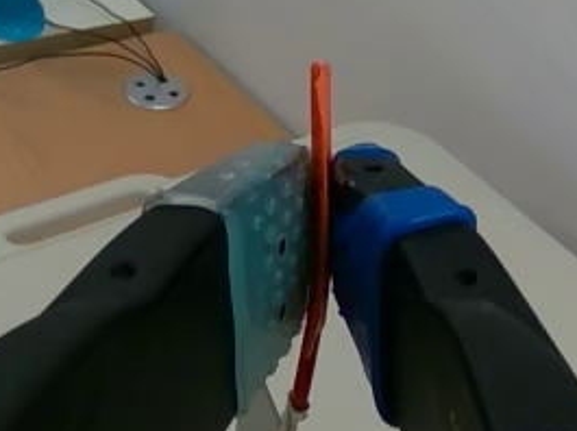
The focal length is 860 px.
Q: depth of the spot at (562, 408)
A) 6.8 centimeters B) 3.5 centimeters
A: A)
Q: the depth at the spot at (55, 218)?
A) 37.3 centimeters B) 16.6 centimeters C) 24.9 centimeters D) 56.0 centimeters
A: D)
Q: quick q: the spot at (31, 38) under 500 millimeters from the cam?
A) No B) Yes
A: A)
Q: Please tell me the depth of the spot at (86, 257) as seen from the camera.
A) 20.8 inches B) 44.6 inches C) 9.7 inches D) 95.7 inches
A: A)
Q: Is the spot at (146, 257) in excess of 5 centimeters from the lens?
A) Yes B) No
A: A)
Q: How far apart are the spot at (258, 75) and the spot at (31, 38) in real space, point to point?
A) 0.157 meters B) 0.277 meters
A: B)
